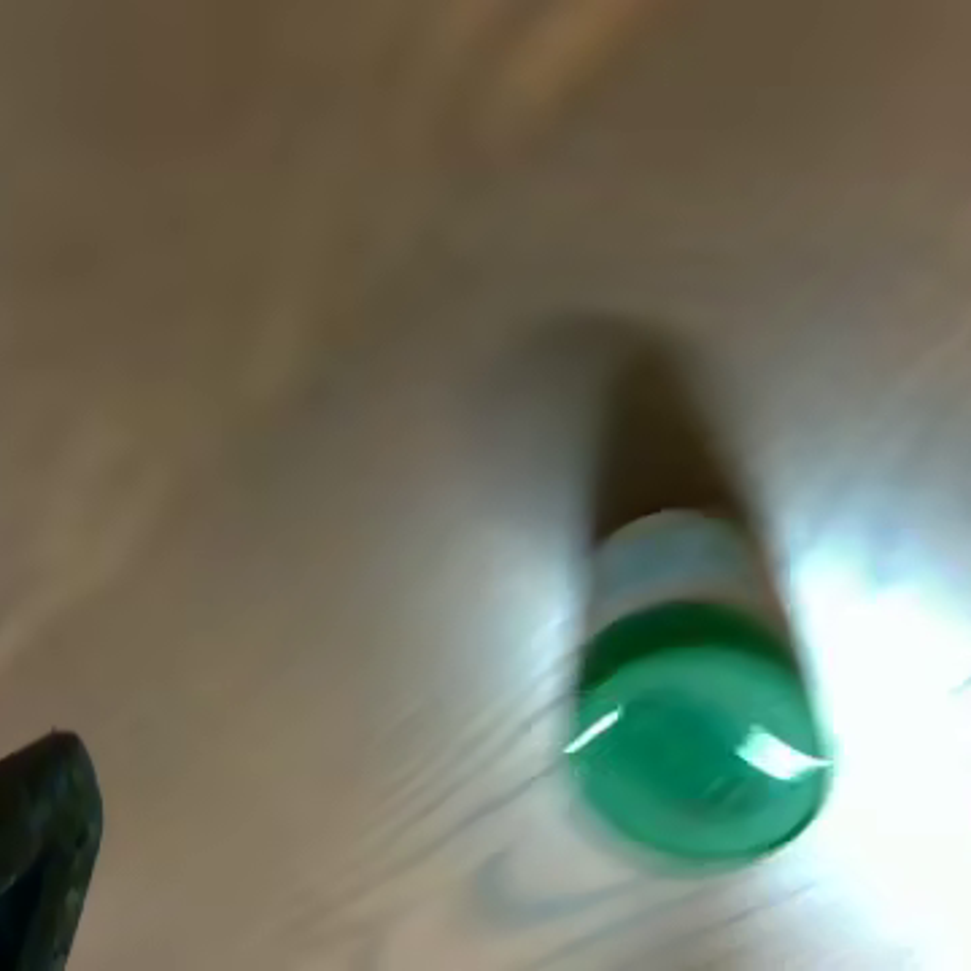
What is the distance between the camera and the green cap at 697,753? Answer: Roughly 192 mm from the viewpoint.
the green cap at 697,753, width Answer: Close to 55 mm.
